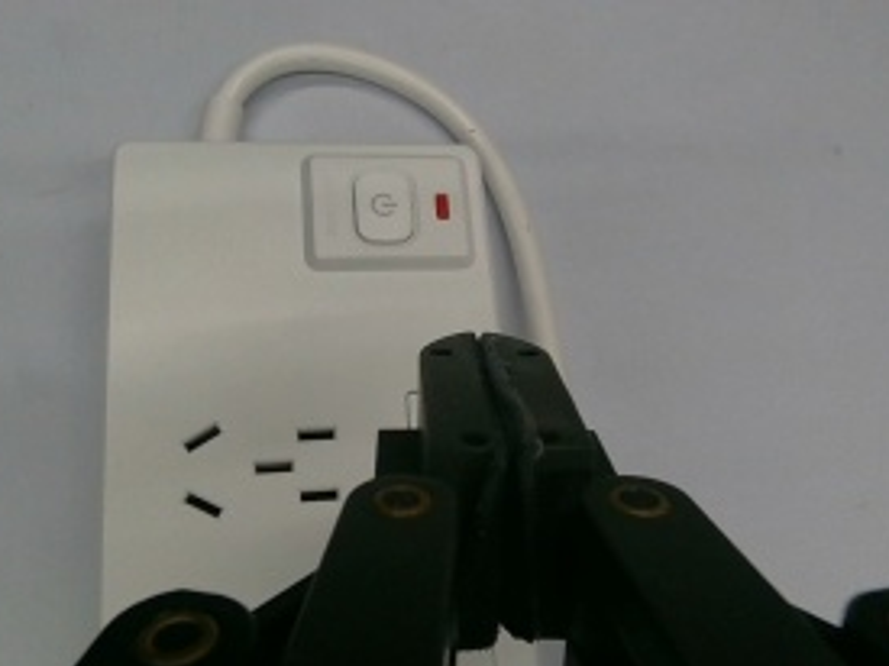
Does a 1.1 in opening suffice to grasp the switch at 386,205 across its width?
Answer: yes
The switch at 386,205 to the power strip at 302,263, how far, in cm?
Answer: about 2.4 cm
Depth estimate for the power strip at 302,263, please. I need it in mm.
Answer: about 157 mm
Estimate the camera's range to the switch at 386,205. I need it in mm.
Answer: about 161 mm
